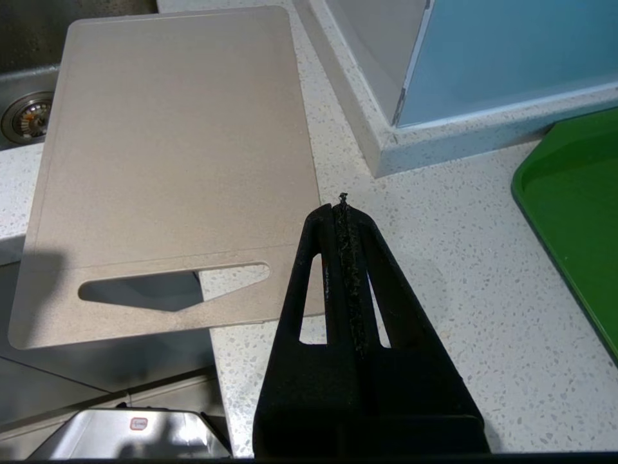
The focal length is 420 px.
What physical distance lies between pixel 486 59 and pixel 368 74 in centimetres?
9.6

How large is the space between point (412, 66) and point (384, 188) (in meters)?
0.117

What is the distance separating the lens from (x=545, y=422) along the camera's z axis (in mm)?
297

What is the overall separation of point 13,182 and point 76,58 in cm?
16.5

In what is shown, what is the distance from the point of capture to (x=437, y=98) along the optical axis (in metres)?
0.341

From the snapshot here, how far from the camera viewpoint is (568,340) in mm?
327

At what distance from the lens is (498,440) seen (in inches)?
11.36

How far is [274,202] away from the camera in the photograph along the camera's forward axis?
369mm

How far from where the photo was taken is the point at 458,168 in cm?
40.2

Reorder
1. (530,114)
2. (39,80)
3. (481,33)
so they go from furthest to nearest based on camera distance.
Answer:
(39,80) → (530,114) → (481,33)

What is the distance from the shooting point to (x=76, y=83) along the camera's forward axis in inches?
16.92

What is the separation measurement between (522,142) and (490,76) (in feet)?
0.361

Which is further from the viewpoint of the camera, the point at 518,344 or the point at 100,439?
the point at 100,439

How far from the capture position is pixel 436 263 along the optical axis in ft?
1.161

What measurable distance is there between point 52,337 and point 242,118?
0.837ft

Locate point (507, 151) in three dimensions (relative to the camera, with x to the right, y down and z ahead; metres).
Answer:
(0.196, -0.080, 0.415)

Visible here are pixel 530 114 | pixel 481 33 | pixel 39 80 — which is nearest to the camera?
pixel 481 33

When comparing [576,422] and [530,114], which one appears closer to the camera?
[576,422]

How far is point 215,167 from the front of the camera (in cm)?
38.4

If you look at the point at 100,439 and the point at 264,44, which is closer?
the point at 264,44

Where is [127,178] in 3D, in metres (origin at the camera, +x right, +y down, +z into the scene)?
(-0.169, -0.049, 0.376)

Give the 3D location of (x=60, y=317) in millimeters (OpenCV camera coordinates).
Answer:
(-196, 67, 316)

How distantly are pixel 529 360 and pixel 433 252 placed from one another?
10.9 cm
